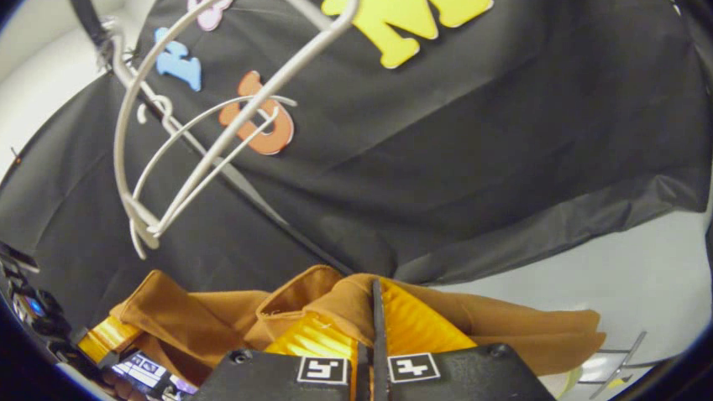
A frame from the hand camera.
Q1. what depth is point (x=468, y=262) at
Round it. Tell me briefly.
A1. The depth is 1.07m.

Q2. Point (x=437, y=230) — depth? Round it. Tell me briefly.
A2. 0.99m, roughly.

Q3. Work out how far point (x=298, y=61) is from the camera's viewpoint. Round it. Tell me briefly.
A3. The camera is 0.13m from point (x=298, y=61).

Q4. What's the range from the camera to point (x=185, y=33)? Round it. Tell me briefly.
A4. 0.63m, roughly.

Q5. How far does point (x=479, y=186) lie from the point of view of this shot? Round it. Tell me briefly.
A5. The camera is 0.81m from point (x=479, y=186).

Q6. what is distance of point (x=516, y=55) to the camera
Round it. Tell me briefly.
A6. Somewhere near 0.49m.

